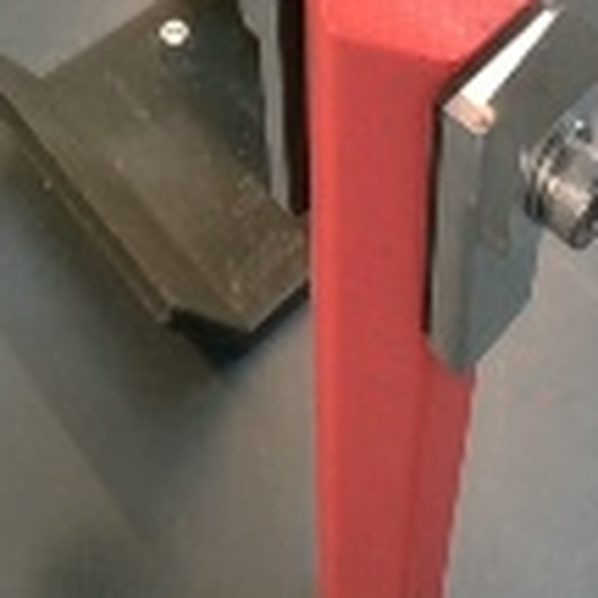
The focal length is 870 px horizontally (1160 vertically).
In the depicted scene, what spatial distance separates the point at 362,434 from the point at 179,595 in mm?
94

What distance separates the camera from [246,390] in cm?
27.3

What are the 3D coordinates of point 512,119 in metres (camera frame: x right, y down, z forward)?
(0.027, -0.017, 0.110)

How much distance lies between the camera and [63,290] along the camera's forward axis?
0.29 m

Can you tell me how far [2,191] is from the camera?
12.33 inches

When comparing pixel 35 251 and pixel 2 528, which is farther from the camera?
pixel 35 251

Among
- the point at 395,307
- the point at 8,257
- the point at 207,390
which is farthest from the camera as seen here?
the point at 8,257

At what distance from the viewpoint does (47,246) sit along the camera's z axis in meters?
0.30

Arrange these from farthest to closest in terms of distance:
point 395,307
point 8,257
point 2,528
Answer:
point 8,257, point 2,528, point 395,307

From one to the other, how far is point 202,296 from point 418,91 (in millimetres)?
153

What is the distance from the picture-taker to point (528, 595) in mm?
239

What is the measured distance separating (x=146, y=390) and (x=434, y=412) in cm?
13.2

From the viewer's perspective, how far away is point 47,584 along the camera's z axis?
0.792ft

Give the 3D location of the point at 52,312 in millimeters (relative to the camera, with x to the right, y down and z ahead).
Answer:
(-80, 4, 288)

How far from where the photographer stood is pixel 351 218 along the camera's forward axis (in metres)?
0.14

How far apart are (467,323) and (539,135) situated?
30 millimetres

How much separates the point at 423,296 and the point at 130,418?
146 mm

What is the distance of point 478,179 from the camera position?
115mm

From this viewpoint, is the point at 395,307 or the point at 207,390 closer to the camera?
the point at 395,307

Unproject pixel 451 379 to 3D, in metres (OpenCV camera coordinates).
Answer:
(0.029, 0.011, 0.161)

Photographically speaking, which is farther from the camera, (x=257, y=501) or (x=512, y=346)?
(x=512, y=346)

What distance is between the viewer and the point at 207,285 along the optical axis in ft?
0.93

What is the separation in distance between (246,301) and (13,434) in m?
0.08
